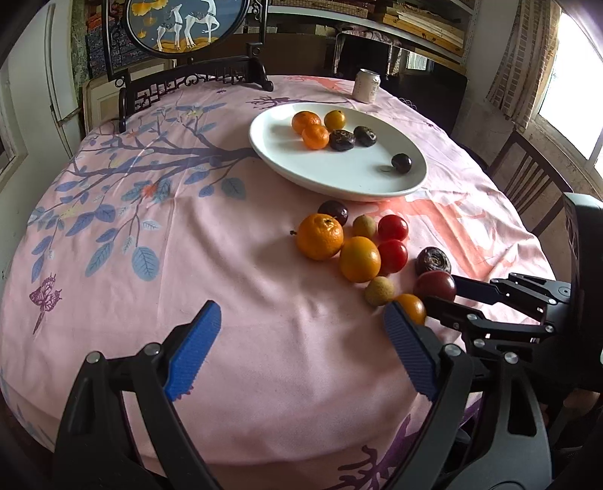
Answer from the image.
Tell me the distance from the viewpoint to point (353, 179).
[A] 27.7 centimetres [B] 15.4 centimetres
A
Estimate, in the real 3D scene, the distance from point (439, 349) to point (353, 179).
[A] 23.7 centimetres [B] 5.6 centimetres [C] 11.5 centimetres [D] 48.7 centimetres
A
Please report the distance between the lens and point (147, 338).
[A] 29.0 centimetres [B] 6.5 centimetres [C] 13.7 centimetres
C
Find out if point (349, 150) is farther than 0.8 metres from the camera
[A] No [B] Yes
A
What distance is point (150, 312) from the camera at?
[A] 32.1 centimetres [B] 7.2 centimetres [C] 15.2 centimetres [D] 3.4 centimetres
C
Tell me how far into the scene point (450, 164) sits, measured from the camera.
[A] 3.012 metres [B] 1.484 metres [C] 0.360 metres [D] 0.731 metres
C
